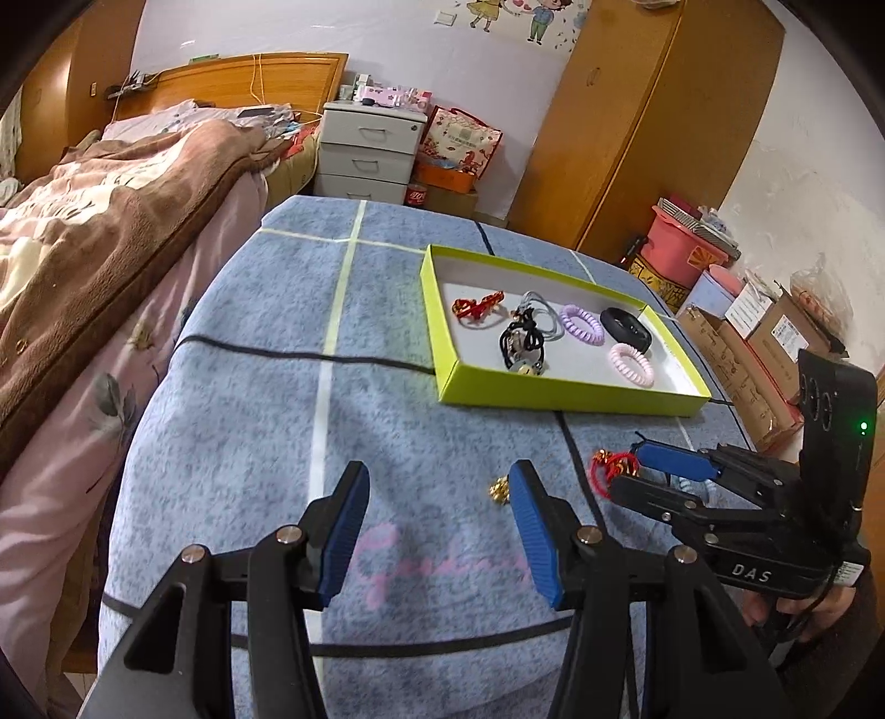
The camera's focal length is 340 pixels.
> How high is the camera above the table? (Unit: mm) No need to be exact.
154 mm
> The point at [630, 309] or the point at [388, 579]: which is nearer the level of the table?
The point at [388, 579]
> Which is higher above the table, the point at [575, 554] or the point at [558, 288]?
The point at [575, 554]
